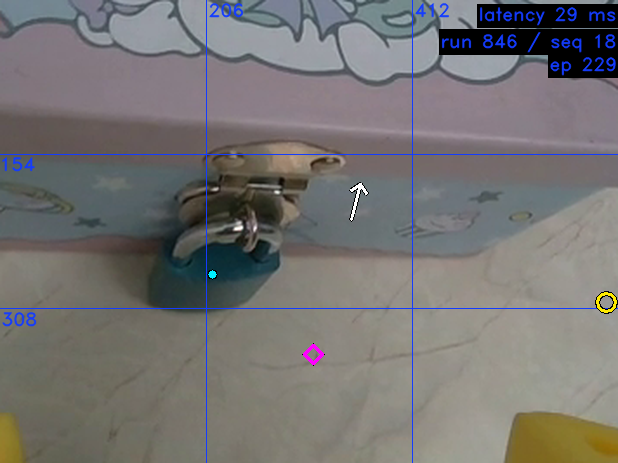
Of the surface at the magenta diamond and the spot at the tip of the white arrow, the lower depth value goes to the spot at the tip of the white arrow.
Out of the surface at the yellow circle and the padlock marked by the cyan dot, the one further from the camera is the surface at the yellow circle.
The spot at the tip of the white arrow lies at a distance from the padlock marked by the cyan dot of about 0.034 m.
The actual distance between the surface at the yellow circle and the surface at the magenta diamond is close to 0.091 m.
